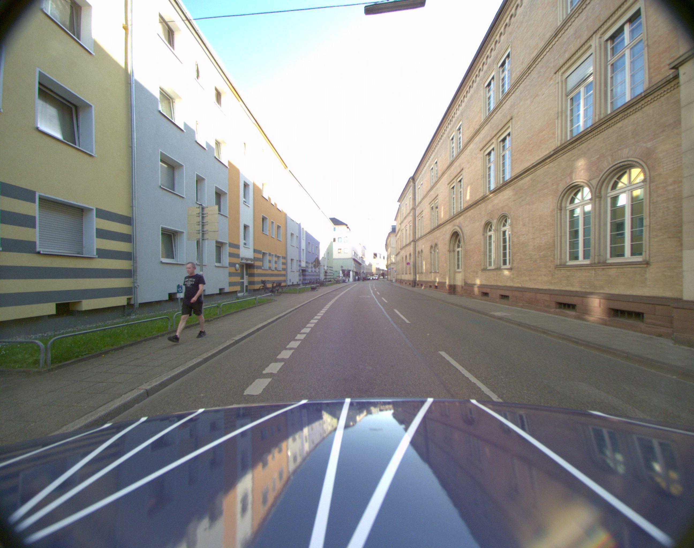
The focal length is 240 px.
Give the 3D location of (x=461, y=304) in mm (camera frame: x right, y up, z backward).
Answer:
(6196, -1529, -13338)

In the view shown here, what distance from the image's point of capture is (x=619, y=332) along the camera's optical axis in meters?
6.50

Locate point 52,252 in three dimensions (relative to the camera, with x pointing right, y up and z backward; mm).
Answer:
(-7237, 588, -5956)

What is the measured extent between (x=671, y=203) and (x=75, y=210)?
14.3 metres

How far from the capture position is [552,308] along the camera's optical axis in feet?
29.1

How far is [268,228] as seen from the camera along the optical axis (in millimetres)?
19406

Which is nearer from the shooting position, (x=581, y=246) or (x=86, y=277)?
(x=86, y=277)

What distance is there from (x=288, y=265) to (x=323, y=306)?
42.3 ft

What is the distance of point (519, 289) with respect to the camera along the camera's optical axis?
10.9m

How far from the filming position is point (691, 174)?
4.90 metres

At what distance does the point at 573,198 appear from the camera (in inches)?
328

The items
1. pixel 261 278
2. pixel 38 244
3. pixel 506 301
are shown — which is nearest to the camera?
pixel 38 244

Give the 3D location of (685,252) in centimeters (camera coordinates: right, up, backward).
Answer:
(690, 49, -498)

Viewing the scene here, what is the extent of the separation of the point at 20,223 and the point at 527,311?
1544 centimetres

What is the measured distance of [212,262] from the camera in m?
12.0

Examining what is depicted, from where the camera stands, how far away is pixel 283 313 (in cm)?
1048

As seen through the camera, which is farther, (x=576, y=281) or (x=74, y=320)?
(x=576, y=281)

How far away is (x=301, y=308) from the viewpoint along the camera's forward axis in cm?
1240

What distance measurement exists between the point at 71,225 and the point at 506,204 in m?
16.0

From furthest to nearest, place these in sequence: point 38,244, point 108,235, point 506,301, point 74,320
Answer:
1. point 506,301
2. point 108,235
3. point 74,320
4. point 38,244

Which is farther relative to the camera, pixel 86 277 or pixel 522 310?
pixel 522 310

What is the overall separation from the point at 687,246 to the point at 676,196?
52.8 inches

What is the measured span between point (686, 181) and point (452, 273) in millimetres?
14511
